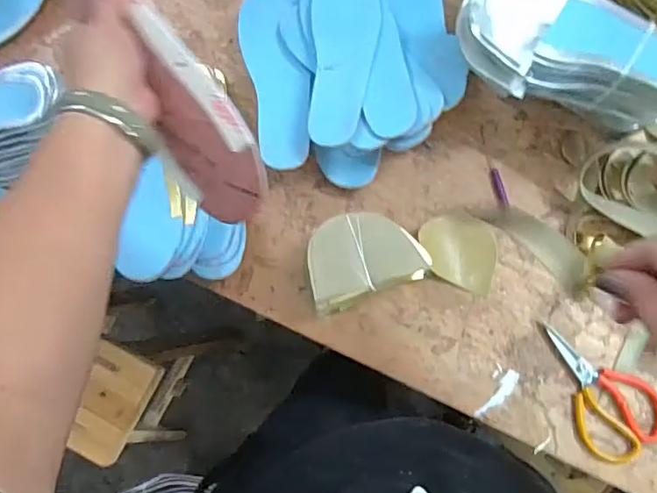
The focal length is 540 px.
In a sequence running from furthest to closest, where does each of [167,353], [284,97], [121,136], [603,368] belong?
1. [167,353]
2. [284,97]
3. [603,368]
4. [121,136]

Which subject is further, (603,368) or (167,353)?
(167,353)

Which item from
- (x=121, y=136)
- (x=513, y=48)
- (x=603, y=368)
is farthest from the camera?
(x=603, y=368)

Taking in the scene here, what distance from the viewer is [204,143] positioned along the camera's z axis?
1.498 ft

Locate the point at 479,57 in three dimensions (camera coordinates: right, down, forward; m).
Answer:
(0.170, -0.207, 0.588)

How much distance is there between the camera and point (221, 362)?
1.42 metres

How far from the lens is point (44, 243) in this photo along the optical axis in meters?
0.36

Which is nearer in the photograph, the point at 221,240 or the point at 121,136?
the point at 121,136

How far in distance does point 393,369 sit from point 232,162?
34.8cm

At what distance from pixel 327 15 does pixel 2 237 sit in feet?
1.58

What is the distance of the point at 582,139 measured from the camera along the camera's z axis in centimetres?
67.5

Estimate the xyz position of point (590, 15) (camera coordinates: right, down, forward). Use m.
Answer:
(0.279, -0.243, 0.549)

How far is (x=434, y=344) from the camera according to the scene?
66.7 cm

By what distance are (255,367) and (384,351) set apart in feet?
2.65

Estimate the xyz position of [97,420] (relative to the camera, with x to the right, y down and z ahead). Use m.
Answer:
(-0.394, 0.308, 0.984)

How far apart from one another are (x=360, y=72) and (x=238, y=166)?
27.5 cm

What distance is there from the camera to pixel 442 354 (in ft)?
2.18

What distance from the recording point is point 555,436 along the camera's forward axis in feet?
2.04

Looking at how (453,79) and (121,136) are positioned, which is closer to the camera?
(121,136)

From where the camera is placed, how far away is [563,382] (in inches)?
24.81

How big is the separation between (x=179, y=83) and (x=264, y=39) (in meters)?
0.33

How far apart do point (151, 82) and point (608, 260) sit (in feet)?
1.19

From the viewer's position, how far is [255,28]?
0.74 meters
